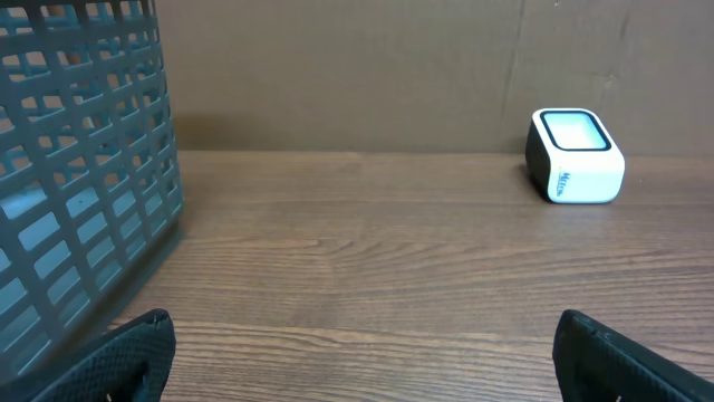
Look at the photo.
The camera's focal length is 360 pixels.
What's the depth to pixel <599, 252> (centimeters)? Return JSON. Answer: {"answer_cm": 37.9}
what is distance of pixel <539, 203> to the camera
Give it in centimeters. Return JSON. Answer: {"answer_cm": 46.5}
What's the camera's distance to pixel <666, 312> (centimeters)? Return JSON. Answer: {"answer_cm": 30.9}
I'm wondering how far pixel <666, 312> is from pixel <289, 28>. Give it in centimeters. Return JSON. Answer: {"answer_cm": 56.5}
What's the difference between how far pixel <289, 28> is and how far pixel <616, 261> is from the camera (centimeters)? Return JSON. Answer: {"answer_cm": 17.7}
